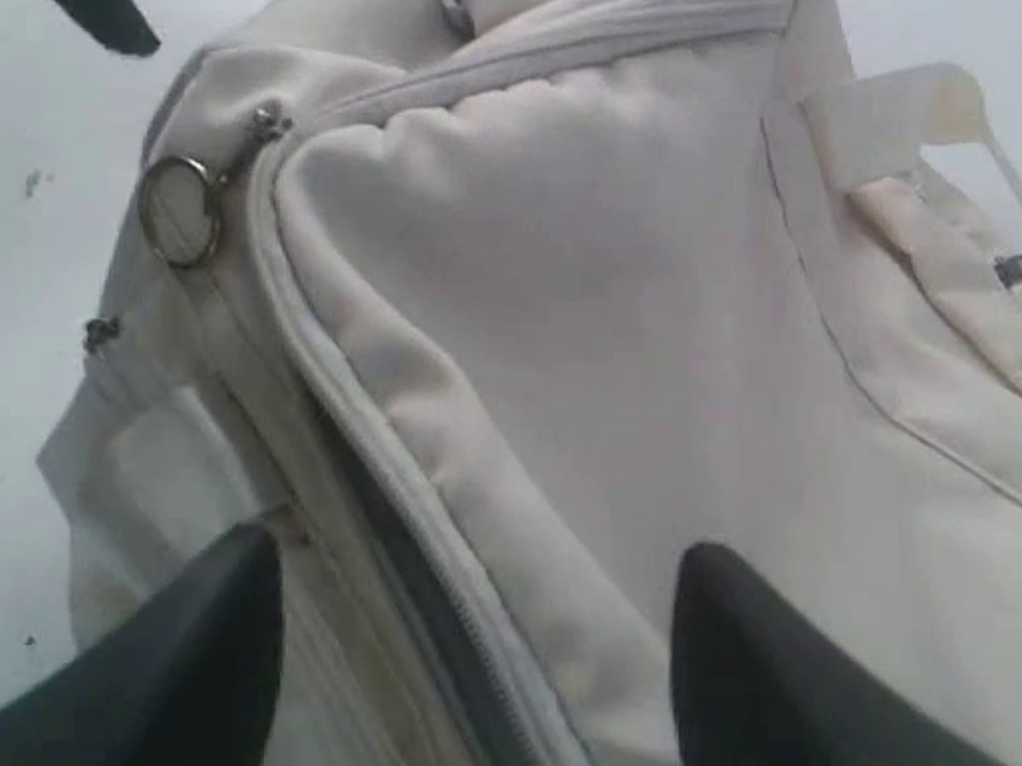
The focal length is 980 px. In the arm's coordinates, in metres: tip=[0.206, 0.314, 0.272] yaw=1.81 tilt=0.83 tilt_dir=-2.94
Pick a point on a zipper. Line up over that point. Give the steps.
Zipper: pixel (445, 649)
Spot straight below the gripper: (453, 697)
Gap right in the image ≈ -0.002 m
Gap up in the image ≈ 0.009 m
Image right, in the arm's axes = (cos(yaw), sin(yaw)) = (cos(1.81), sin(1.81)) = (-0.237, 0.972)
Image up, in the arm's axes = (-sin(yaw), cos(yaw)) = (-0.972, -0.237)
Move = gap right × image right + gap up × image up = -0.002 × (-0.237, 0.972) + 0.009 × (-0.972, -0.237) = (-0.008, -0.004) m
Target = tip + move = (0.206, 0.314) + (-0.008, -0.004) = (0.198, 0.310) m
Distance to move = √((-0.008)² + (-0.004)²) = 0.009 m
Already lined up (within 0.02 m)? 0.009 < 0.02, so yes
